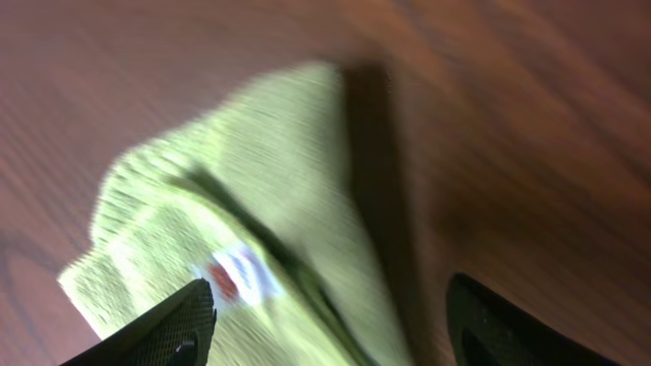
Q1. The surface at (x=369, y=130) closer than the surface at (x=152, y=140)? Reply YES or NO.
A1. YES

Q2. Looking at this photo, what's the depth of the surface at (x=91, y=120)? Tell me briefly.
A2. I'd estimate 16.4 cm.

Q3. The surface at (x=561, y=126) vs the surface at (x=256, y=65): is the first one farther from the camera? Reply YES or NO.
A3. NO

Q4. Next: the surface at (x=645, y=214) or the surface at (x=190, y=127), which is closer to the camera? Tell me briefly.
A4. The surface at (x=645, y=214), it seems.

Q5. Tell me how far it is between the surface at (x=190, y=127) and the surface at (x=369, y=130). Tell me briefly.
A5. About 8.0 cm, straight-line.

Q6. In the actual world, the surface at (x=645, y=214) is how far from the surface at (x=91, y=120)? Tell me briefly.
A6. 23.1 cm

